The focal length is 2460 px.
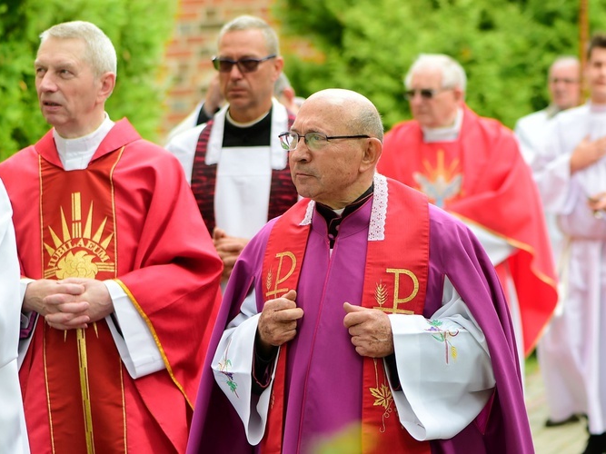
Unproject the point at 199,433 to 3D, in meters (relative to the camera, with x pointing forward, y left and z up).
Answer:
(8.37, 0.35, -0.70)

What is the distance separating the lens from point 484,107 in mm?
22647

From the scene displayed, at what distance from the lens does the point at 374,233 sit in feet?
26.2

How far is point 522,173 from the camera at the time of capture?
48.5 ft

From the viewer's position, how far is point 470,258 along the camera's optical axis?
7.83 m

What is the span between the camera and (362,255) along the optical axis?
7942 mm

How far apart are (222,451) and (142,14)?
20.5 feet

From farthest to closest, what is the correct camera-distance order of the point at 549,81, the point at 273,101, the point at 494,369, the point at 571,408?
the point at 549,81 → the point at 571,408 → the point at 273,101 → the point at 494,369

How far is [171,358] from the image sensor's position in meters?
9.68

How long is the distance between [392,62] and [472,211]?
7.46 meters

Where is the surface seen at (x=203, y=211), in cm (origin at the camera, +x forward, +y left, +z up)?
(1155, 47, 7)

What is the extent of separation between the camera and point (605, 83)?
15.9 metres

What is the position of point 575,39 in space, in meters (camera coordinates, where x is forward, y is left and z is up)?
(24.67, -2.73, 1.88)

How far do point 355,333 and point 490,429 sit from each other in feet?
2.14

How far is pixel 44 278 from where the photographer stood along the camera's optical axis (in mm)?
9668

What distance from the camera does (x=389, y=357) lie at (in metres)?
7.78

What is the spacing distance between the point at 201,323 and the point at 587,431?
726 cm

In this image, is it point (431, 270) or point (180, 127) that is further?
point (180, 127)

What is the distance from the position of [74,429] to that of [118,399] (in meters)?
0.21

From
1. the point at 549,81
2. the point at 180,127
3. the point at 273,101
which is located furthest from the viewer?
the point at 549,81

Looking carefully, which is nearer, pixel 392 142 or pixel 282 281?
pixel 282 281

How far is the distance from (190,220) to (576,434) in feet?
25.6

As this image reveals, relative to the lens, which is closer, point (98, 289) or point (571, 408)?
point (98, 289)
